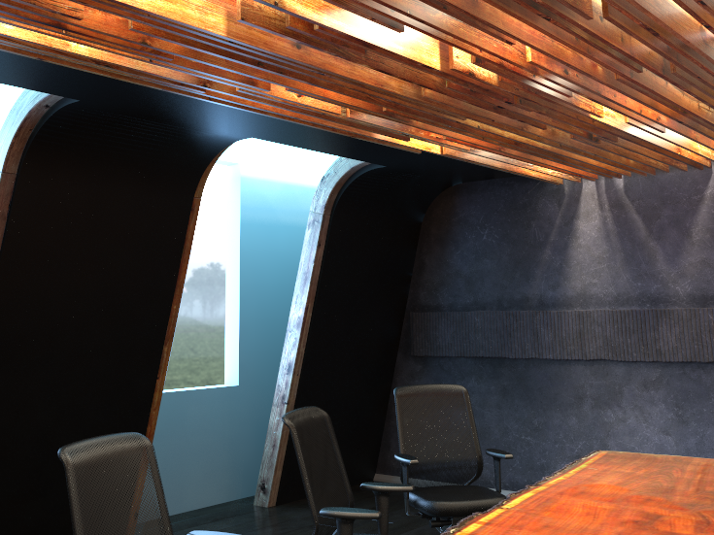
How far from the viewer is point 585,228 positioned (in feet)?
27.1

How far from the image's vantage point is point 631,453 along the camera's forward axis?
5.91 meters

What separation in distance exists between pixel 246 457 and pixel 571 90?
18.0 ft

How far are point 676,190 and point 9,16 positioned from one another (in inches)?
243

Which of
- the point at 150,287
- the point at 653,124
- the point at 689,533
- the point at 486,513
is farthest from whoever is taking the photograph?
the point at 150,287

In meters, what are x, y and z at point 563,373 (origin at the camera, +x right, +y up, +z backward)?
(1.93, -0.96, -8.38)

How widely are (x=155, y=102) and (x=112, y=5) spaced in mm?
2037

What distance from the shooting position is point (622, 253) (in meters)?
8.04

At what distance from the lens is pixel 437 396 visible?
634 cm

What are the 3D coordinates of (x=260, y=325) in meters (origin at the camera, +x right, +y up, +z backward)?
(-1.00, -0.59, -9.04)

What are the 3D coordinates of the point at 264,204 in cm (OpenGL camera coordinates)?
(-99, 67, -915)

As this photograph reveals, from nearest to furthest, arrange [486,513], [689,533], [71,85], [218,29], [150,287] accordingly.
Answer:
[218,29]
[689,533]
[486,513]
[71,85]
[150,287]

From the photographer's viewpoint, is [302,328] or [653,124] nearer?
[653,124]

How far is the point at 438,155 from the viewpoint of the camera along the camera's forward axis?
7.28 metres

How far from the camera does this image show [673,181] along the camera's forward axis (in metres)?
7.76

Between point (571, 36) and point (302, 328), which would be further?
point (302, 328)

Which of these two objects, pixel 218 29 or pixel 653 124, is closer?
pixel 218 29

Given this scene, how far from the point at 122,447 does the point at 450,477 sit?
2972 millimetres

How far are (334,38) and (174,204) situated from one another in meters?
3.16

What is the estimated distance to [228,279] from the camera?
8.91 meters

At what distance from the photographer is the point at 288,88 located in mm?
4567

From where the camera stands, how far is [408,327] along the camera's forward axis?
9.44 meters

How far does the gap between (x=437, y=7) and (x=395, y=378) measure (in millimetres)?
6576
